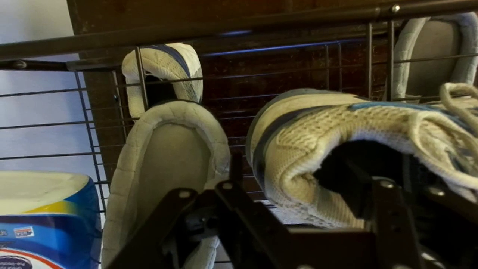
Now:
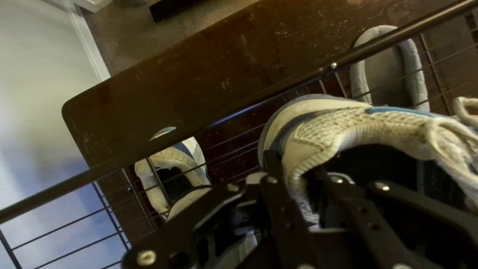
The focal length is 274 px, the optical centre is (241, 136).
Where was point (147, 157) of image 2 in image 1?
[137, 50]
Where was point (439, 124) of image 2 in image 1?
moved
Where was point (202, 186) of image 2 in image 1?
[188, 101]
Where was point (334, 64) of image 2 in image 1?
[397, 8]
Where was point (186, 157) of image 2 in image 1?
[183, 74]
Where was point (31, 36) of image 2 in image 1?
out of view
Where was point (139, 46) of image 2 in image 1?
out of view
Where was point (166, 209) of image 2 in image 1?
[144, 122]
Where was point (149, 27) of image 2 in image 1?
out of view
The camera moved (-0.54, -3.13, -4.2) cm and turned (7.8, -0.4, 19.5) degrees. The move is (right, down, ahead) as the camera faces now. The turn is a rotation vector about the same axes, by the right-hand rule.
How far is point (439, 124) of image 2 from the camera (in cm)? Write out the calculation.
In image 1: it moved, so can't triangulate
Depth by eye ≈ 14.4 cm
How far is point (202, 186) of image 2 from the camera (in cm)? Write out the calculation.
In image 1: (188, 101)
Lens distortion: small
With the camera's turn undone = (188, 101) rotated by (-7.8, 0.4, -19.5) degrees = (188, 157)
Parallax in y = 157 - 186 = -29 px
Pixels from centre = 157 - 136 = 21 px
Depth = (focal length · move down - pixels from centre · move ahead) / parallax = (274 · (-3.13) - 21 · (-4.2)) / (-29) = (-857.62 - (-88.2)) / (-29) = -769.42 / (-29) = 26.5 cm
